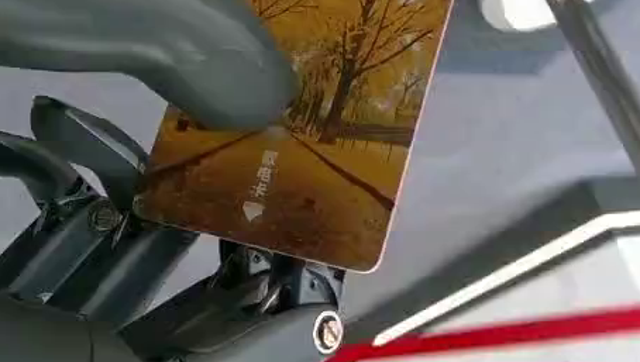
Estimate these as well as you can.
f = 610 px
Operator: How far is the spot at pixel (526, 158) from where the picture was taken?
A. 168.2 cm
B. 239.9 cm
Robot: B.
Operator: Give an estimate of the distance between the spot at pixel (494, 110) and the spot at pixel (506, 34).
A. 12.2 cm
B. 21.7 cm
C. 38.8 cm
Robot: C.
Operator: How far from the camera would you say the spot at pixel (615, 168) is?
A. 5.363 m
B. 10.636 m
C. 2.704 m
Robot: C.
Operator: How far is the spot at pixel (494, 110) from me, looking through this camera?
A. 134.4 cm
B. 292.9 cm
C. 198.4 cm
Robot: C.
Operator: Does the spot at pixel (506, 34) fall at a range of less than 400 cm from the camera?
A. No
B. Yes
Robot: B.
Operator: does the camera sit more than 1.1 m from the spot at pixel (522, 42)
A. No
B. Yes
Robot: B.
